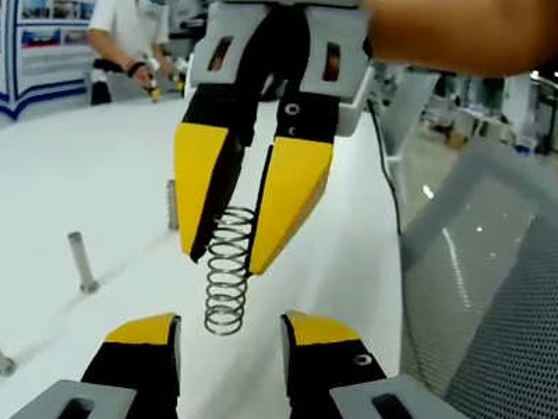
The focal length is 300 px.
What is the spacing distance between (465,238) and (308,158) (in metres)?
0.283

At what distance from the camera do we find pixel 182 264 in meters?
0.273

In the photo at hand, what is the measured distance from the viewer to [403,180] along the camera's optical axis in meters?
0.819

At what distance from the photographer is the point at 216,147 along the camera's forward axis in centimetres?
9.8

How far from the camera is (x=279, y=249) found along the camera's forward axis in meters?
0.096

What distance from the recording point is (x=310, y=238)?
0.348 meters

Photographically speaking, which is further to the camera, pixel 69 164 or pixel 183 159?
pixel 69 164

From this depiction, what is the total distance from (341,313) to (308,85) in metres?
0.200

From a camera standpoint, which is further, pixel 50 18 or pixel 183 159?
pixel 50 18

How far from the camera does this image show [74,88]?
191.6 centimetres

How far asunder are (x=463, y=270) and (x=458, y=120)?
5493 millimetres

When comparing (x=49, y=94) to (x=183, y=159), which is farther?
(x=49, y=94)

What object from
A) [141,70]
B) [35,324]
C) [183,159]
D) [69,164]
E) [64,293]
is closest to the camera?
[183,159]

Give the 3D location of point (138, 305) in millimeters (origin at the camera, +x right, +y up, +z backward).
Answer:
(-112, -82, -216)

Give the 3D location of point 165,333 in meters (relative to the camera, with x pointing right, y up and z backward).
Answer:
(-0.036, -0.043, -0.088)

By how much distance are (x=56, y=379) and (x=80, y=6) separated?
2756mm

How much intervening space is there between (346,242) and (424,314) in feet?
0.423

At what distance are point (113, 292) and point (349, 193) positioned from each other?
377mm

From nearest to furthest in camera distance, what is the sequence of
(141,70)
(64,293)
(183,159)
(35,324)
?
(183,159)
(35,324)
(64,293)
(141,70)

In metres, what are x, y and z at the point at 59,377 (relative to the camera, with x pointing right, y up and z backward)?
(-0.138, -0.121, -0.134)

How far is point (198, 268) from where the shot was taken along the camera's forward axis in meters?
0.272

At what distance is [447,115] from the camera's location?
463.5 centimetres

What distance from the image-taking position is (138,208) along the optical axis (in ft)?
1.152
